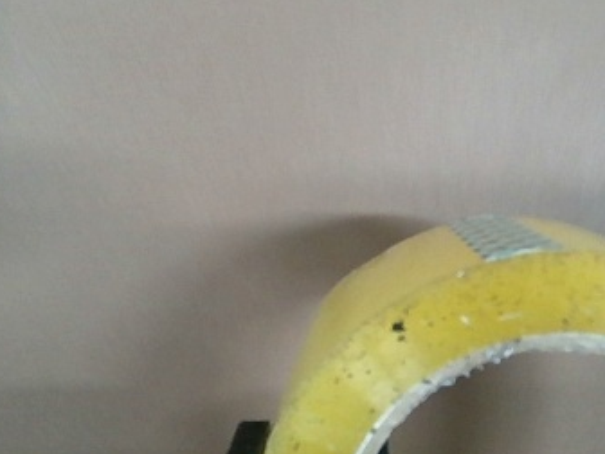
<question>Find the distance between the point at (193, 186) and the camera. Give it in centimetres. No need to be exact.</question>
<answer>20</answer>
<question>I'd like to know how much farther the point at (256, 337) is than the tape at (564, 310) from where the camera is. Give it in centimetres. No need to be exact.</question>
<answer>9</answer>
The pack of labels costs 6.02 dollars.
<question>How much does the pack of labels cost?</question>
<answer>6.02 dollars</answer>
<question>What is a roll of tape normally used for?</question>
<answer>It is normally used for sticking things together or sealing packages.</answer>
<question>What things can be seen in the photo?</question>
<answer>A roll of yellowish tape, a plain pinkish-grey surface and a small dark object at the bottom edge.</answer>
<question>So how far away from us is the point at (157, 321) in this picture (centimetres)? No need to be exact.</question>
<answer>21</answer>
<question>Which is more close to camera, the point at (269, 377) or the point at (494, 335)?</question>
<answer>point at (494, 335)</answer>
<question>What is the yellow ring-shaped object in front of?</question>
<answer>It is in front of a plain pinkish-grey surface.</answer>
